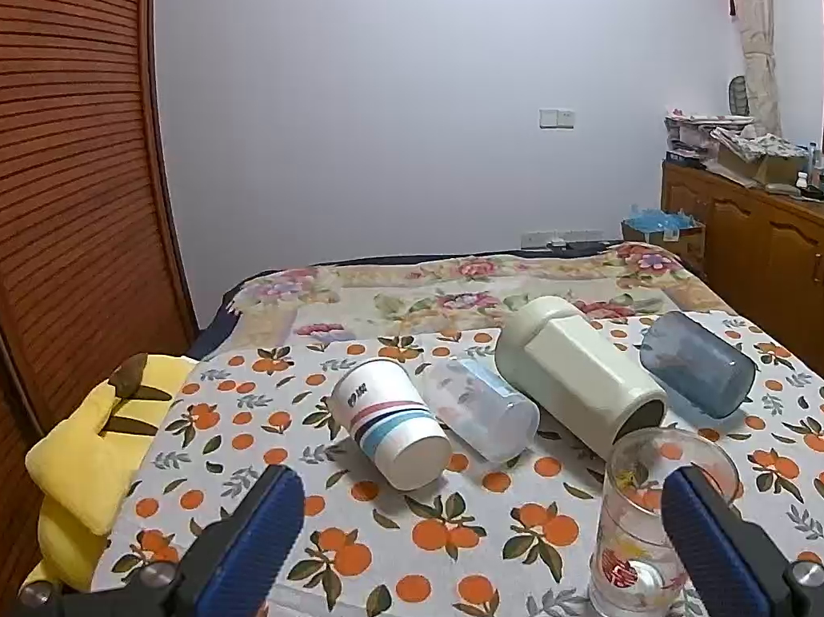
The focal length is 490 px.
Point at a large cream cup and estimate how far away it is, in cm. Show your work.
Location: (573, 369)
Opposite edges: (548, 413), (609, 339)
Size in pixels = √((609 - 548)² + (413 - 339)²) = 96 px
Real size ≈ 7.5 cm
Distance = focal length · real size / size in pixels = 490 · 7.5 / 96 = 38.3 cm
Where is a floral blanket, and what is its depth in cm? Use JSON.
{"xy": [457, 285], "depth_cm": 139.7}
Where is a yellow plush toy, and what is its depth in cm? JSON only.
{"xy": [89, 453], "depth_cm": 42.9}
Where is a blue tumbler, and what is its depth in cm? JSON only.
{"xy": [697, 363], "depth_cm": 40.5}
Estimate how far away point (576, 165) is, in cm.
227.7
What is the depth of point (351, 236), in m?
2.21
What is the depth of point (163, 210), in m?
1.10
